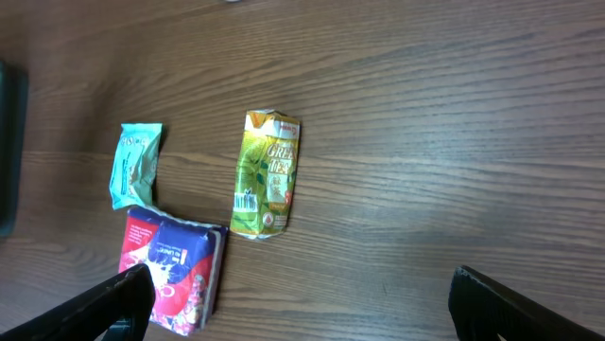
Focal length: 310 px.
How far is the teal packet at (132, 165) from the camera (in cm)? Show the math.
Real span ≈ 6.3 cm
Edge pixels: (113, 163), (155, 169)
Span in pixels = √((155 - 113)² + (169 - 163)²) = 42 px
Distance = focal length × real span / span in pixels = 310 × 6.3 / 42 = 46.5 cm
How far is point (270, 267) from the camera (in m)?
0.368
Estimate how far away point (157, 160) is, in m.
0.450
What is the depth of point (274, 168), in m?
0.340
